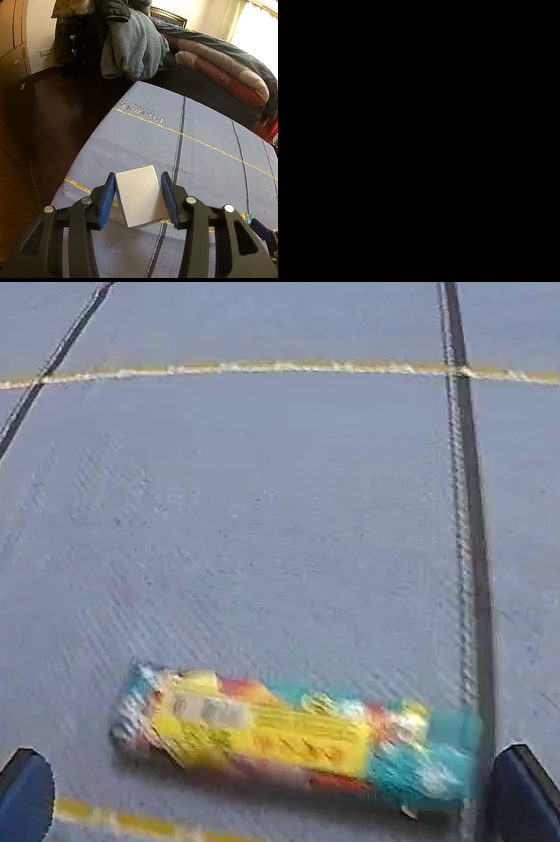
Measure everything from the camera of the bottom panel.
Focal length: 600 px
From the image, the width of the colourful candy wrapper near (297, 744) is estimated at 2.1 centimetres.
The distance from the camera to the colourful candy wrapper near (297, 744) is 11.9 centimetres.
